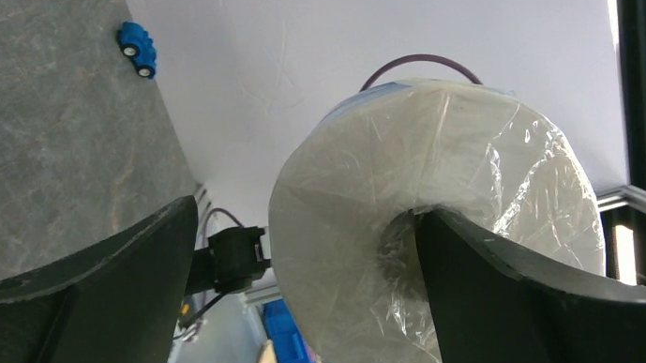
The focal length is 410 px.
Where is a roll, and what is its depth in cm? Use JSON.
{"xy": [427, 143], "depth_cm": 12.7}
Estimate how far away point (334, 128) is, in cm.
13.0
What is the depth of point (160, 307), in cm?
10.9
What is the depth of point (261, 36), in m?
0.800
